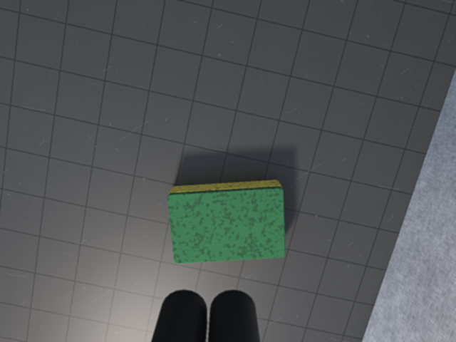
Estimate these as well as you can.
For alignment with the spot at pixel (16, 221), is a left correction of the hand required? yes
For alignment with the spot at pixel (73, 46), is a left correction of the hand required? yes
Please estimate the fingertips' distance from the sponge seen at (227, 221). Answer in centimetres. 25.1 centimetres
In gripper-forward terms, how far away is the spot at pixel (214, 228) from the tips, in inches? 9.6 inches
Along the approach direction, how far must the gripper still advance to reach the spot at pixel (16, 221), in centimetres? 27.8 centimetres
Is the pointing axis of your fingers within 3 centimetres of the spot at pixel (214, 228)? no
